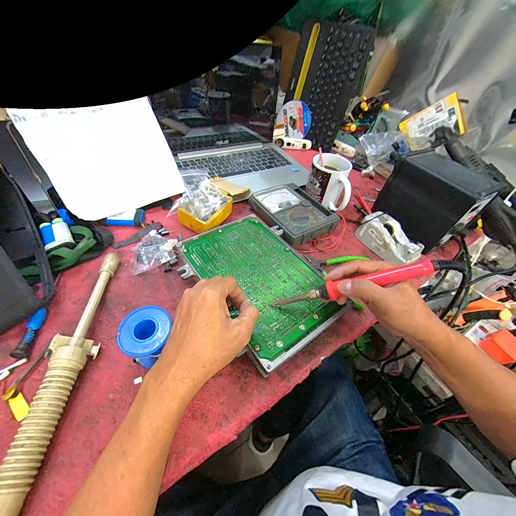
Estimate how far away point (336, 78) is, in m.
0.67
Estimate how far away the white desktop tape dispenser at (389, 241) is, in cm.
44.9
